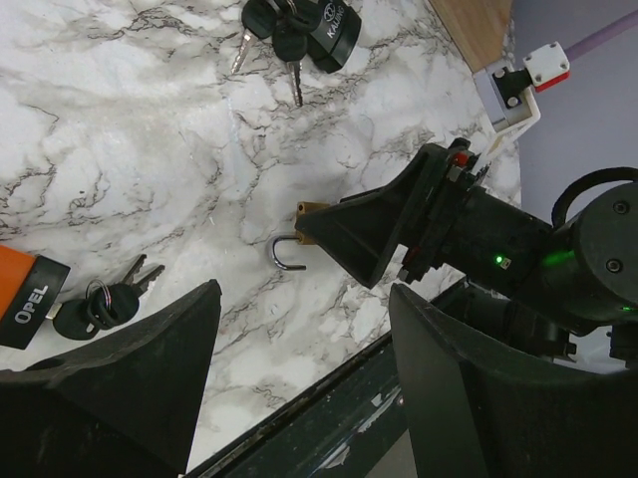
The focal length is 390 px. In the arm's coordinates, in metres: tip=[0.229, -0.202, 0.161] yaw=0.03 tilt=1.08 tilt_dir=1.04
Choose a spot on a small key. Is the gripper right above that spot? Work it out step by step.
Small key: at (260, 15)
Going straight down, the gripper lands at: (155, 268)
Offset right in the image ≈ 0.077 m
Offset up in the image ≈ 0.186 m
Image right, in the arm's axes = (cos(yaw), sin(yaw)) = (cos(0.03), sin(0.03)) = (1.000, 0.030)
Image up, in the arm's axes = (-sin(yaw), cos(yaw)) = (-0.030, 1.000)
Move = offset right * image right + offset up * image up = 0.077 * (1.000, 0.030) + 0.186 * (-0.030, 1.000) = (0.071, 0.188) m
Goal = tip + move = (0.229, -0.202) + (0.071, 0.188) = (0.300, -0.014) m
Length of the move = sqrt(0.071^2 + 0.188^2) = 0.201 m
Lined up (within 0.02 m)? 0.201 >= 0.02, so no
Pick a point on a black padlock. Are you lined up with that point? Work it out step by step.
Black padlock: at (333, 40)
Going straight down, the gripper lands at: (155, 268)
Offset right in the image ≈ 0.139 m
Offset up in the image ≈ 0.182 m
Image right, in the arm's axes = (cos(yaw), sin(yaw)) = (cos(0.03), sin(0.03)) = (1.000, 0.030)
Image up, in the arm's axes = (-sin(yaw), cos(yaw)) = (-0.030, 1.000)
Move = offset right * image right + offset up * image up = 0.139 * (1.000, 0.030) + 0.182 * (-0.030, 1.000) = (0.134, 0.186) m
Goal = tip + move = (0.229, -0.202) + (0.134, 0.186) = (0.363, -0.016) m
Length of the move = sqrt(0.134^2 + 0.186^2) = 0.229 m
Lined up (within 0.02 m)? 0.229 >= 0.02, so no
